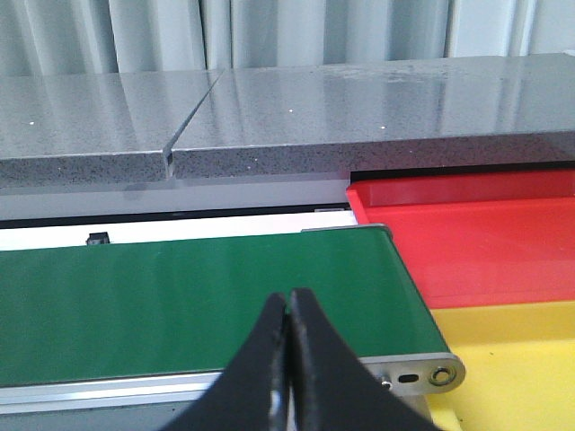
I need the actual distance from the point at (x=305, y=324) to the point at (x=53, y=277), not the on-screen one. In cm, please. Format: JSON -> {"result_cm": 29.4}
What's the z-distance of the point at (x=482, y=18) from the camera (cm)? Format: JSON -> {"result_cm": 97.1}
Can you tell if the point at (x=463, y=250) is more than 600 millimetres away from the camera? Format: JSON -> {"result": false}
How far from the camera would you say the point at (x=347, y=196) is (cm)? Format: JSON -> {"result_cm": 52.7}
